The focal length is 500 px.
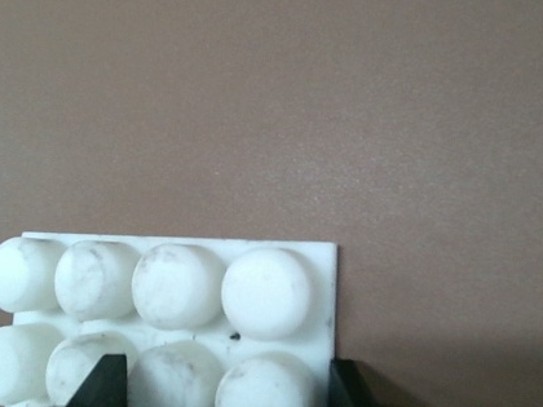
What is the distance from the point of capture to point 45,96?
0.211 m

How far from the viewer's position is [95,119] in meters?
0.200

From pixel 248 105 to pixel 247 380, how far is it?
91 millimetres

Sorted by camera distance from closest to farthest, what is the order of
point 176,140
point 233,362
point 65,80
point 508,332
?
1. point 508,332
2. point 233,362
3. point 176,140
4. point 65,80

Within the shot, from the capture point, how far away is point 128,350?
0.566ft

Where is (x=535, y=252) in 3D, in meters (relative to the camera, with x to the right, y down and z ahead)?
(0.073, 0.014, 0.139)

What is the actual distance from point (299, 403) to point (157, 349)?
0.160 ft

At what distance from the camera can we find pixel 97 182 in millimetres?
195

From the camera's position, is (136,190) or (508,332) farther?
(136,190)

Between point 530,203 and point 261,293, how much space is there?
8.1 cm

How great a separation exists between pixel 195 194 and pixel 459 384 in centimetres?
10.4

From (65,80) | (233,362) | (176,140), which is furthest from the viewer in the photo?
(65,80)

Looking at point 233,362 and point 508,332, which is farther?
point 233,362

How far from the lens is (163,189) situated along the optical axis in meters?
0.184

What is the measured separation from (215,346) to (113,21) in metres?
0.136

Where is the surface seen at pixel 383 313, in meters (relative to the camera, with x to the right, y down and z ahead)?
(0.034, 0.033, 0.152)

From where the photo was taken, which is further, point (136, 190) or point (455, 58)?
point (136, 190)

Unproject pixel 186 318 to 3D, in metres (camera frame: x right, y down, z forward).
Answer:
(-0.027, 0.036, 0.158)

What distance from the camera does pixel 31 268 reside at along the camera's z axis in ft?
0.578

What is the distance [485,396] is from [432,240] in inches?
1.78

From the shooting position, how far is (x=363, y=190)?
0.158 meters

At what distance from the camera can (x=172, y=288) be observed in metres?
0.157

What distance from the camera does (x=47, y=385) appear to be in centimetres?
16.8
